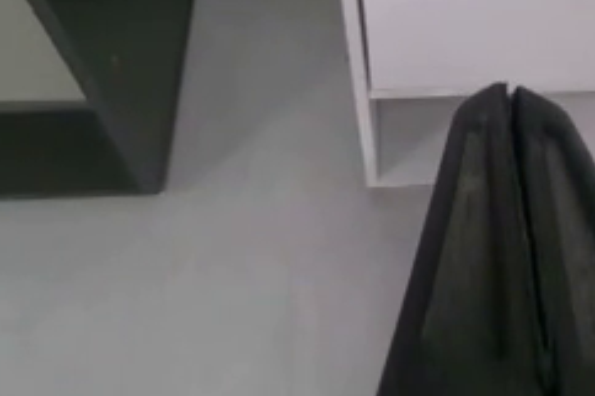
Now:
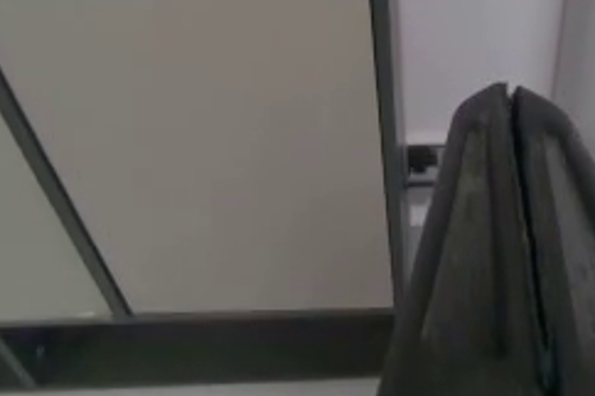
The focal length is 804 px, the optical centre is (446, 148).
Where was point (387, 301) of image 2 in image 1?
[73, 93]
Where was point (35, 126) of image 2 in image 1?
out of view
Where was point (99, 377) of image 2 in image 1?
out of view
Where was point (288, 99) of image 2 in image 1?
out of view
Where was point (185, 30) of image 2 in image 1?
out of view
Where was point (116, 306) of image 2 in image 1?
out of view
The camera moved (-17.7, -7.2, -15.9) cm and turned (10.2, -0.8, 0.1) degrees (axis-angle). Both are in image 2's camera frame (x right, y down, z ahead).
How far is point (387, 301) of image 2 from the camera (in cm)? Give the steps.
Same point in image 1: (73, 93)
Lens distortion: small
Corrected for the turn = (73, 93) rotated by (-10.2, 0.8, -0.1) degrees = (85, 237)
Disparity in x = 85 − 387 = -302 px
Pixels from centre = 85 − 446 = -361 px
Depth = (focal length × move right − pixels from centre × move ahead) / disparity = (804 × (-17.7) − (-361) × (-15.9)) / (-302) = (-14230.8 − 5739.9) / (-302) = -19970.7 / (-302) = 66.1 cm
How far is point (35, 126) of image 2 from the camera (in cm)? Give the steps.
Same point in image 1: out of view, so can't triangulate
Depth by eye ≈ 49.1 cm
